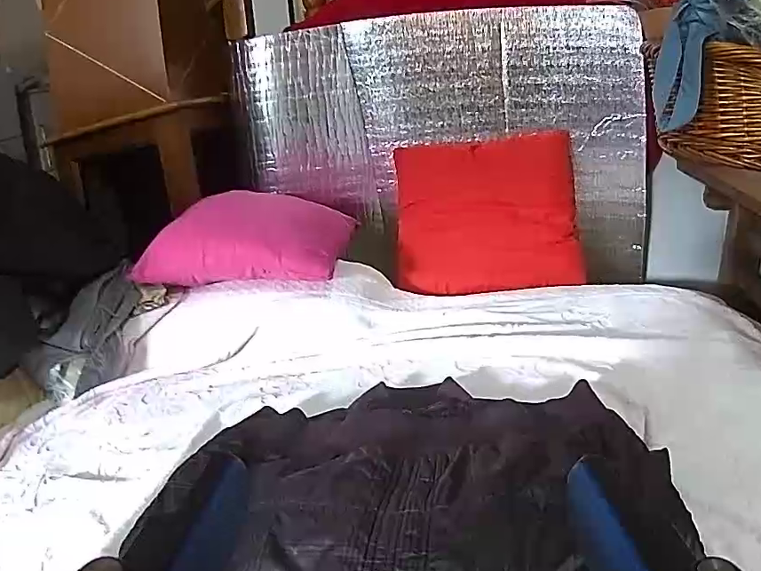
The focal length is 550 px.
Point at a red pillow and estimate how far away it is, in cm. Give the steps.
Position in the image: (483, 211)
Endpoints: (398, 222), (575, 206)
Size in the image = sqrt((575 - 398)**2 + (222 - 206)**2) = 178 px
Real size ~ 39.3 cm
Distance from the camera = focal length * real size / size in the image = 550 * 39.3 / 178 = 121.4 cm
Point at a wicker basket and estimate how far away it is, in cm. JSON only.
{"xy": [749, 87], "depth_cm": 69.0}
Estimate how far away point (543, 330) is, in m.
0.841
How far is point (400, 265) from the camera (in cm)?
118.4
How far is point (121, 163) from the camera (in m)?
1.169
